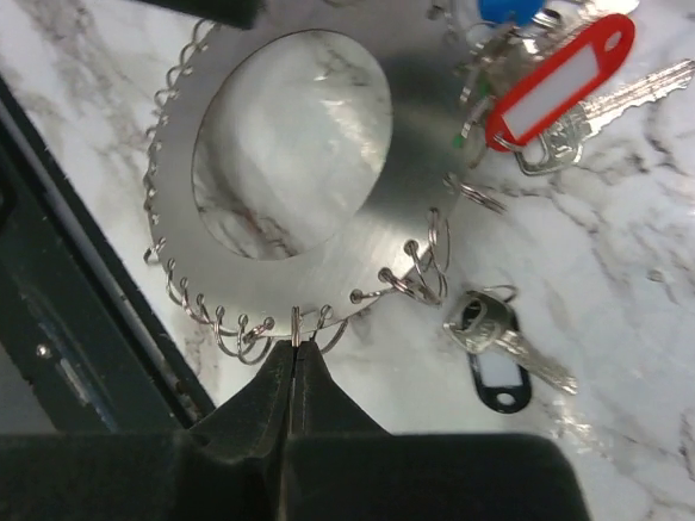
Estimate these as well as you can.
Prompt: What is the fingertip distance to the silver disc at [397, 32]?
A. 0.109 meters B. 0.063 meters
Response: A

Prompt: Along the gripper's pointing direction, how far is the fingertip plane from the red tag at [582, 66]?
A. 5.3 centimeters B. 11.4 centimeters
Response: A

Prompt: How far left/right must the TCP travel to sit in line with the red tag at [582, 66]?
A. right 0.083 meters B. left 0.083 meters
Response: A

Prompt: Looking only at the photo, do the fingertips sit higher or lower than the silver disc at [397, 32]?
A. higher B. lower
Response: B

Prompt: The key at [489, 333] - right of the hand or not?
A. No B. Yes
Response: B

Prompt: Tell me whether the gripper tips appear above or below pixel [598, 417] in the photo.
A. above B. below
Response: A

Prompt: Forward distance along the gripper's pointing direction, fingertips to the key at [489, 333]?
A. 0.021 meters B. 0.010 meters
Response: A

